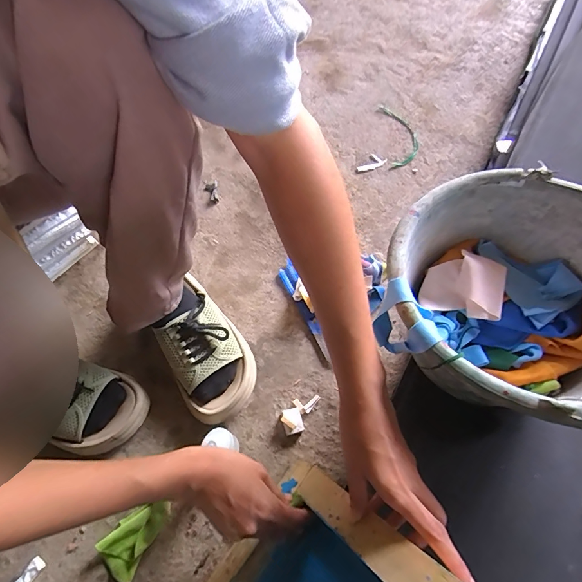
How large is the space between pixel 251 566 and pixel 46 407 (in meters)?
0.268

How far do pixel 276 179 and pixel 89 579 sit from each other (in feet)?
1.574

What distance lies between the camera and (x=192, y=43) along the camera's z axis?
0.182 m

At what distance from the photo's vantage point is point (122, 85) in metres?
0.202

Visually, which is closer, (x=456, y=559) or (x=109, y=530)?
(x=456, y=559)

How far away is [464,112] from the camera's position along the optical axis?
73.0 centimetres

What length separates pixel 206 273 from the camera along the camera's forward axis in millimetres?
577

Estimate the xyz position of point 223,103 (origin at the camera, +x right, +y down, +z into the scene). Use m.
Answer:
(-0.038, -0.106, 0.203)

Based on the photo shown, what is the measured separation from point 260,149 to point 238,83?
0.050m

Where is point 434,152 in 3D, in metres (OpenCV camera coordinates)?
(0.272, -0.262, 0.683)

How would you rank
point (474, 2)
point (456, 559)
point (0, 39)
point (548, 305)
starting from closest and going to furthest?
point (0, 39) → point (456, 559) → point (548, 305) → point (474, 2)

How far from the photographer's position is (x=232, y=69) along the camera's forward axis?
191 mm

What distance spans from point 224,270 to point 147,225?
0.982 ft

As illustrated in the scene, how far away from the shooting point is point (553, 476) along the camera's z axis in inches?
14.68

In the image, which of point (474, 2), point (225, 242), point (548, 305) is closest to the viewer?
point (548, 305)

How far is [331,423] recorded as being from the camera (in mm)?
478

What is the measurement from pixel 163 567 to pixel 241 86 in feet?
1.601

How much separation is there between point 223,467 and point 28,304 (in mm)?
221

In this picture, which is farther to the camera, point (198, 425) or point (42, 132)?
point (198, 425)

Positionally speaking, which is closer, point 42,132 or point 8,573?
point 42,132

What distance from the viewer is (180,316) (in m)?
0.460

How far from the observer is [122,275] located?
328mm

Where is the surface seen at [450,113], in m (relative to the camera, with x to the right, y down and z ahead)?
(0.322, -0.358, 0.727)
